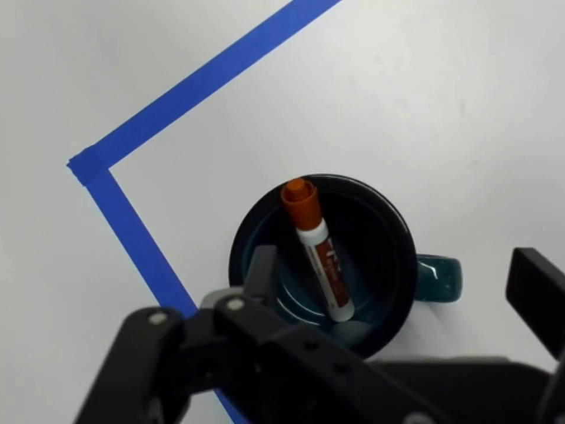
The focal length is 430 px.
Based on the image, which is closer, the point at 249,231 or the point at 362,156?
the point at 249,231

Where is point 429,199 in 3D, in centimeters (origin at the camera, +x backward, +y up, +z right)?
(-31.3, 0.9, 10.9)

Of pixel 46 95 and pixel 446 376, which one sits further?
pixel 46 95

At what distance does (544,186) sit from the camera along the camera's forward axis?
0.299m

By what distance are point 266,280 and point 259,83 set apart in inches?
9.53

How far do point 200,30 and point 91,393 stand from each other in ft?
1.054

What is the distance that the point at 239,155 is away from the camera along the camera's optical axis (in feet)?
1.109

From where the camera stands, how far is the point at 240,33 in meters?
0.346

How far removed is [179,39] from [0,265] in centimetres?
23.5

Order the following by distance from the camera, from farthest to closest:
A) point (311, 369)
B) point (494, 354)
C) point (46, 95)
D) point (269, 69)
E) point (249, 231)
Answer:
point (46, 95) → point (269, 69) → point (494, 354) → point (249, 231) → point (311, 369)

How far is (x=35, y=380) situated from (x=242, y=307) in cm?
32.4

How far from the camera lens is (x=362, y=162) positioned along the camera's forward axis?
32.3 centimetres

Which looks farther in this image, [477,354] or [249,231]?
[477,354]

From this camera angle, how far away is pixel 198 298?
0.336 meters

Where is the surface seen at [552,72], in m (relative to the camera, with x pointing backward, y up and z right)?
(-0.304, 0.102, 0.197)

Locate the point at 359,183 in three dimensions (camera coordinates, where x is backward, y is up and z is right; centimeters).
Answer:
(-23.1, 1.5, 4.2)

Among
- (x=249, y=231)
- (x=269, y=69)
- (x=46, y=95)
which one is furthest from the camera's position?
(x=46, y=95)

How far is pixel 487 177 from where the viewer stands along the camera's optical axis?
0.307 meters

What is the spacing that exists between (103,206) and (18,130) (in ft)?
0.326

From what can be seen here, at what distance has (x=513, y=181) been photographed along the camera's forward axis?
0.996 feet

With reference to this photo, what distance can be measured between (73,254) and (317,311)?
0.670 feet

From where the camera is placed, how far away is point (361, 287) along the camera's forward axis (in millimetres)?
263

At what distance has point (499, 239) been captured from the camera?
302 mm
